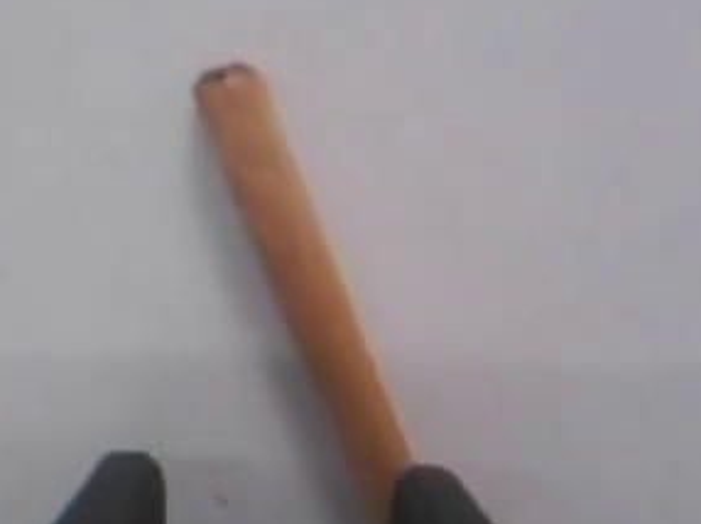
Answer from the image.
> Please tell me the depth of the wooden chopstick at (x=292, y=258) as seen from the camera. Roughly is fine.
approx. 13 cm
